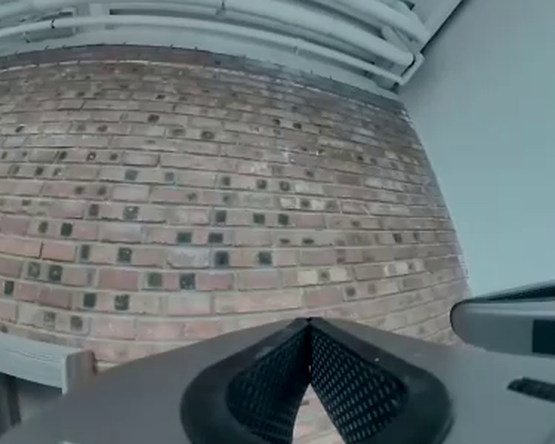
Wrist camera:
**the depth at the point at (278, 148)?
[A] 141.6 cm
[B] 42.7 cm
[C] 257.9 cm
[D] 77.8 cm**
D

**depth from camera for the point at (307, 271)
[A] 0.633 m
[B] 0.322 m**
A

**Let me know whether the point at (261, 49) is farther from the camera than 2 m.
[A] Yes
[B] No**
B

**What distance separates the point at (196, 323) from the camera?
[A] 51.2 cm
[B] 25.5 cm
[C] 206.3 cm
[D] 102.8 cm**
A

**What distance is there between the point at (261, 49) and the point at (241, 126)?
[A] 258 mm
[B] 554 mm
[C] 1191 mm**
B

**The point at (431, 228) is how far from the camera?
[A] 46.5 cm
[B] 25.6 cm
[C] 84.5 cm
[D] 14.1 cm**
C

